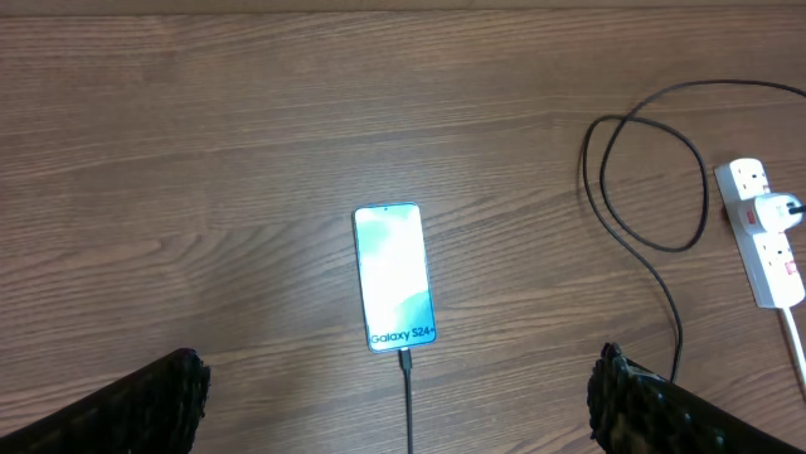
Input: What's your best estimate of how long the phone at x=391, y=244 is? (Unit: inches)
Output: around 6.2 in
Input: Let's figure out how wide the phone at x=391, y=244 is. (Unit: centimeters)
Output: Roughly 7.4 cm.
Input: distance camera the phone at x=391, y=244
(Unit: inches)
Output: I'd say 18.1 in.
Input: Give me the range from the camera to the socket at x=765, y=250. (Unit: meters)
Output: About 0.549 m.
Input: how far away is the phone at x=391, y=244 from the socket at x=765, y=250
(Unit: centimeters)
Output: Straight line: 51.2 cm.
